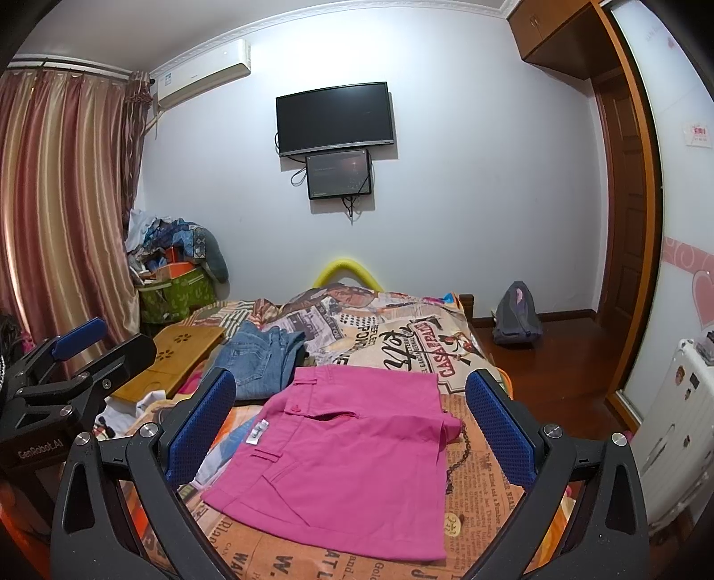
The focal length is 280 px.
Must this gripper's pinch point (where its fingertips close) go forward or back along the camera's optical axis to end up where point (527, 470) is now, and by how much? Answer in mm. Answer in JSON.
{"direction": "back", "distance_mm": 71}

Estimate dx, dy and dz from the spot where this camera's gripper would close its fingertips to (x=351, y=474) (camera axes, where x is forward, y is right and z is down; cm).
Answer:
(18.6, 0.3, 20.2)

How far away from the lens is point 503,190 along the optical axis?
4.960 feet

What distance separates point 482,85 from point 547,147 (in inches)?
24.50

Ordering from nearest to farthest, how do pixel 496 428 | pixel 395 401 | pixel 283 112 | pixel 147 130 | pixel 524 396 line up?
pixel 496 428 < pixel 395 401 < pixel 524 396 < pixel 283 112 < pixel 147 130

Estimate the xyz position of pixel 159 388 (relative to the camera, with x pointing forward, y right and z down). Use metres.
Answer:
(0.669, -0.583, 0.284)

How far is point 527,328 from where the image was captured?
141.4 cm

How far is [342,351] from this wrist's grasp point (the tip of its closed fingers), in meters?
0.66

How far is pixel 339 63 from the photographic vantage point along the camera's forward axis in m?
1.34

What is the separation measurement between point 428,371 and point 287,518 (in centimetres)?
44.8

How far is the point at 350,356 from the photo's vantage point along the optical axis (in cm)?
64.1

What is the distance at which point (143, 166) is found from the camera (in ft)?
5.57

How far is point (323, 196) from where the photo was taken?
1.61 m

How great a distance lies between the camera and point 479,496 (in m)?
0.28

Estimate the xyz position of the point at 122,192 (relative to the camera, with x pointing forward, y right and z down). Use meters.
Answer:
(1.498, -1.771, -0.806)

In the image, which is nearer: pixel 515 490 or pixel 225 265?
pixel 515 490

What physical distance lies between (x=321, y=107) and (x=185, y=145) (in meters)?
1.11

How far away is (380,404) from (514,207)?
168.3 centimetres

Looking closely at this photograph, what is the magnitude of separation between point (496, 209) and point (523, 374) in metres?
1.04

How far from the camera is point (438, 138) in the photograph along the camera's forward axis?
146.0 cm

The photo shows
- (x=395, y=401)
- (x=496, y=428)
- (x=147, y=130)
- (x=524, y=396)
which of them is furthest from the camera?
(x=147, y=130)

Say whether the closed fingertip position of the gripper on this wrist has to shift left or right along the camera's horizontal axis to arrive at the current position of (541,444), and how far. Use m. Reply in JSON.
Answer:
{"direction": "right", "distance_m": 0.059}

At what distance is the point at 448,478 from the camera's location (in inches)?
12.57

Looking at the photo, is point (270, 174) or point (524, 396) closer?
point (524, 396)

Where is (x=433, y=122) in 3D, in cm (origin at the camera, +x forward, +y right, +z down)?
(142.7, 53.2, -109.0)

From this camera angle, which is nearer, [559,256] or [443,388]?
[443,388]

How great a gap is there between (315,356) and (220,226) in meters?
1.49
